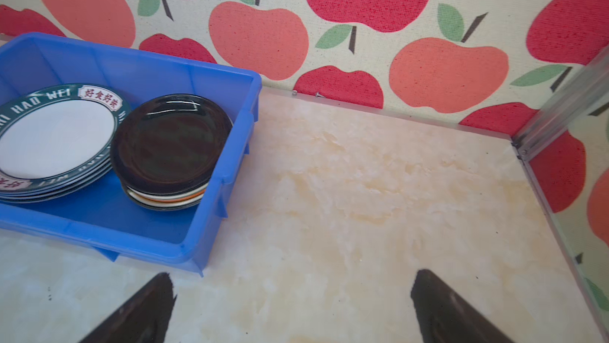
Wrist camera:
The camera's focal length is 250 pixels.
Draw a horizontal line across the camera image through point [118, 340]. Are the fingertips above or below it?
above
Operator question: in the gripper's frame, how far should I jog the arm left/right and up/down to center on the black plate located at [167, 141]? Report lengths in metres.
0.167 metres left, 0.064 metres down
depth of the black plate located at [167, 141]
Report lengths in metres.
~0.338 metres
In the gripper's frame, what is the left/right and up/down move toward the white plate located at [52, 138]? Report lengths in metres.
0.326 metres left, 0.061 metres down
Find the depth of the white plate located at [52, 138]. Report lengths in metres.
~0.341 metres
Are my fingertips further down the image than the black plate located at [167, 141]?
yes
